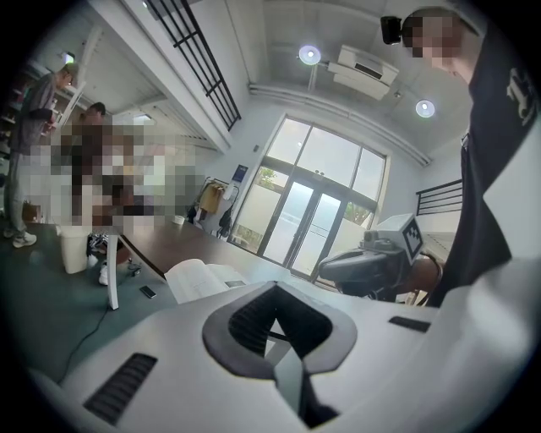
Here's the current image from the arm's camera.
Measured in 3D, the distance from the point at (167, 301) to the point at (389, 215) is 4.64 metres.
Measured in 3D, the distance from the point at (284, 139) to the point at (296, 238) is 2.99 metres.
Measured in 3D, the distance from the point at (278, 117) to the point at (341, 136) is 2.03 metres.
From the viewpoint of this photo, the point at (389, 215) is 2.77 metres away.
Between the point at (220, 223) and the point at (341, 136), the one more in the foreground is the point at (220, 223).
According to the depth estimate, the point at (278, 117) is 3.28 metres from the camera.
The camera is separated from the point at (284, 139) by 3.54 metres.
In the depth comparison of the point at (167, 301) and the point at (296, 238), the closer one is the point at (167, 301).
